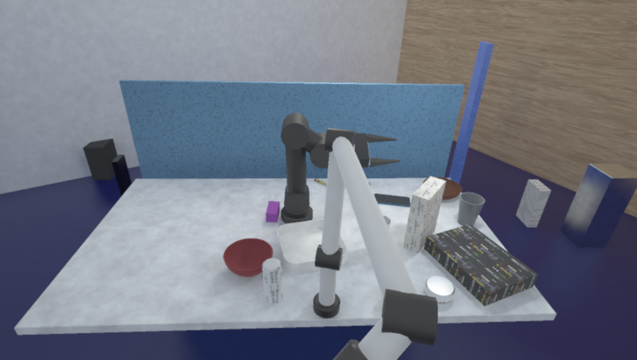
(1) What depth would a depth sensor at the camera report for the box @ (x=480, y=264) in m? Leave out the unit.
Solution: 1.13
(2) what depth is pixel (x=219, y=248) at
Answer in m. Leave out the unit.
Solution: 1.24
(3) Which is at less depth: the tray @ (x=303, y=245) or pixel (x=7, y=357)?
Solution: tray @ (x=303, y=245)
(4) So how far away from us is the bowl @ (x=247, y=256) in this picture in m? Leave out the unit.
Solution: 1.19
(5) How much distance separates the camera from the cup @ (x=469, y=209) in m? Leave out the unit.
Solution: 1.35
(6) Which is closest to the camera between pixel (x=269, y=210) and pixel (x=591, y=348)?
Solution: pixel (x=269, y=210)
